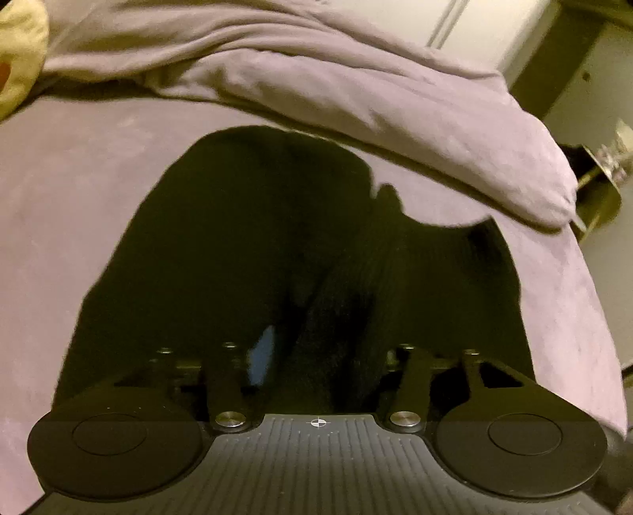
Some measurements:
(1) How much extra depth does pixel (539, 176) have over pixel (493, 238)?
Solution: ~13.6 cm
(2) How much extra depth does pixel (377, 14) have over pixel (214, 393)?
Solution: ~121.1 cm
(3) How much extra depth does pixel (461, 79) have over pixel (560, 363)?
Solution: ~30.9 cm
